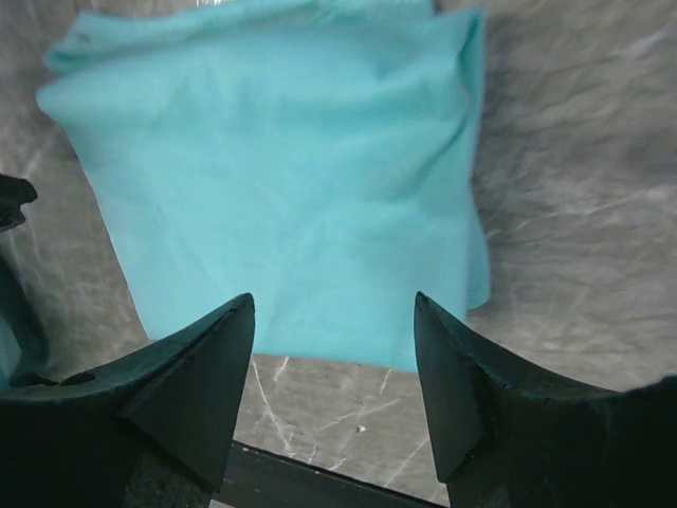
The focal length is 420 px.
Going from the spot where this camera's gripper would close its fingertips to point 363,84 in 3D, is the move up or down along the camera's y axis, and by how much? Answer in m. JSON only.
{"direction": "up", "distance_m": 0.082}

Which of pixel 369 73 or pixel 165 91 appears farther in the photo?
pixel 165 91

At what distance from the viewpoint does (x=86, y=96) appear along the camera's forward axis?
0.724ft

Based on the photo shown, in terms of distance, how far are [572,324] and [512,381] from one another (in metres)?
0.19

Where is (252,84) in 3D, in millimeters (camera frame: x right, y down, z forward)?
(-43, -76, 187)

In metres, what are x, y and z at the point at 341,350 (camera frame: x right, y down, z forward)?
(-0.003, 0.056, 0.235)

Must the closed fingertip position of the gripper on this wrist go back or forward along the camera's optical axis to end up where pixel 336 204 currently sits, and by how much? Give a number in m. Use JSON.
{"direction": "forward", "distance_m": 0.049}

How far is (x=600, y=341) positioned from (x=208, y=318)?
220 mm

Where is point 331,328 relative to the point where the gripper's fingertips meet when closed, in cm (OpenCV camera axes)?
(-0.3, 2.3, 7.9)

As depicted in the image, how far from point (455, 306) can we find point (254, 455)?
32.3cm

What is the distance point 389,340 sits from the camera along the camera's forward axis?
21.8 centimetres

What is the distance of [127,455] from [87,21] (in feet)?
0.88

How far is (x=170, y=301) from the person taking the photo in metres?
0.28

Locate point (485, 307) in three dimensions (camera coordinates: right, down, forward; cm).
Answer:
(8.3, 3.3, 25.0)

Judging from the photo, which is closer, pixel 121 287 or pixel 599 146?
pixel 599 146

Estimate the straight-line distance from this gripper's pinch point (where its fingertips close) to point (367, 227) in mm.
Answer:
55

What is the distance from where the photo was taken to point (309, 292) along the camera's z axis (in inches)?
8.90

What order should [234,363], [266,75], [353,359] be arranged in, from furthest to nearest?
[353,359] > [266,75] > [234,363]

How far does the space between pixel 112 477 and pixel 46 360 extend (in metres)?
0.51

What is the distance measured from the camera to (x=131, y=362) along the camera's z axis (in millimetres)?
86

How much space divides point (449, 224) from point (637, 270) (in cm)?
11.0

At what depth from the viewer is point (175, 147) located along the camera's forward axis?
0.23m

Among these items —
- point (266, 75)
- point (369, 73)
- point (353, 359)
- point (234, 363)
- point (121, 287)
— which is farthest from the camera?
point (121, 287)

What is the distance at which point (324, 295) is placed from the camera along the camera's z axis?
0.22 m

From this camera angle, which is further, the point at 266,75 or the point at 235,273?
the point at 235,273

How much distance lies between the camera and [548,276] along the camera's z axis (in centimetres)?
22.7

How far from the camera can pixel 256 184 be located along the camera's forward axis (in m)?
0.22
